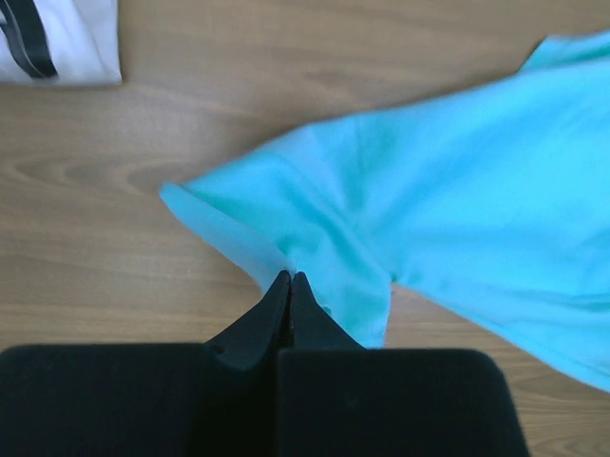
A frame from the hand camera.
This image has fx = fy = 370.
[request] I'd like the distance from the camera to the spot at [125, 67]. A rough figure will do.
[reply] 22 centimetres.
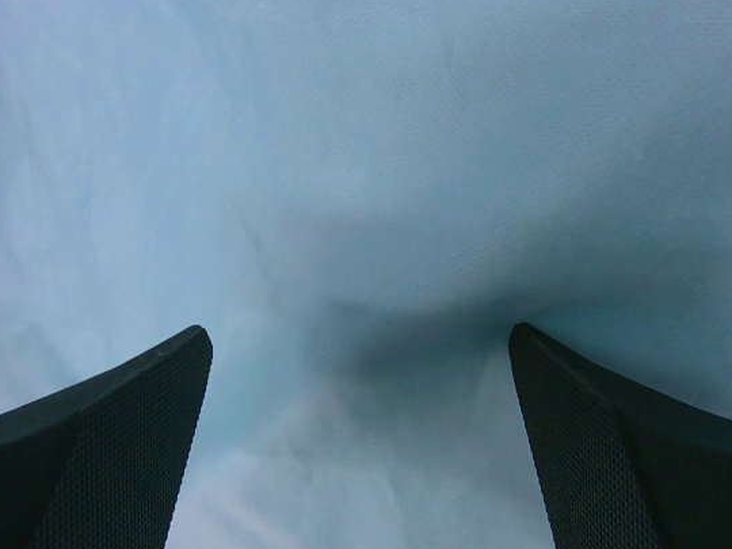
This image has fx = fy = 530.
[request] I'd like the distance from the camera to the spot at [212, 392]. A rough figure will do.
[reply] 22 centimetres.
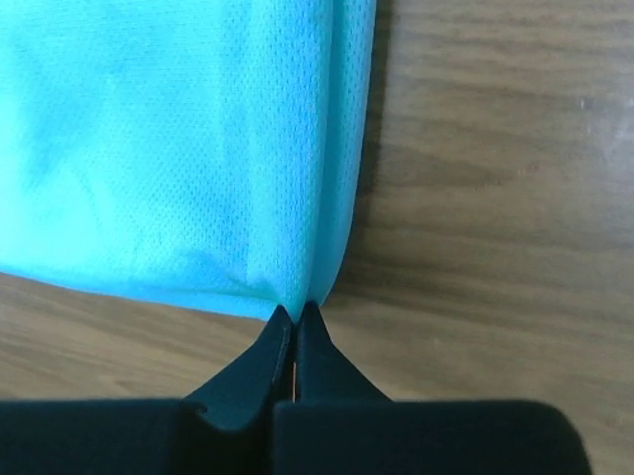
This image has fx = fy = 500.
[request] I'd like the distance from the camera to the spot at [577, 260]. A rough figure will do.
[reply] 12 centimetres.
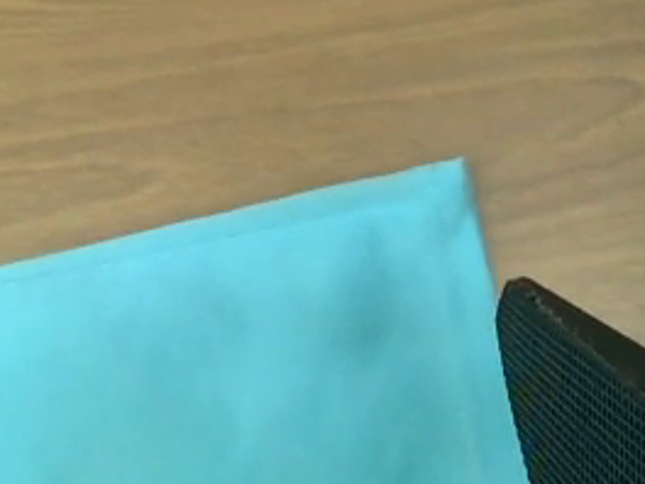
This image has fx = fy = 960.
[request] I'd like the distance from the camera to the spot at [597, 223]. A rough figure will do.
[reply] 28 centimetres.
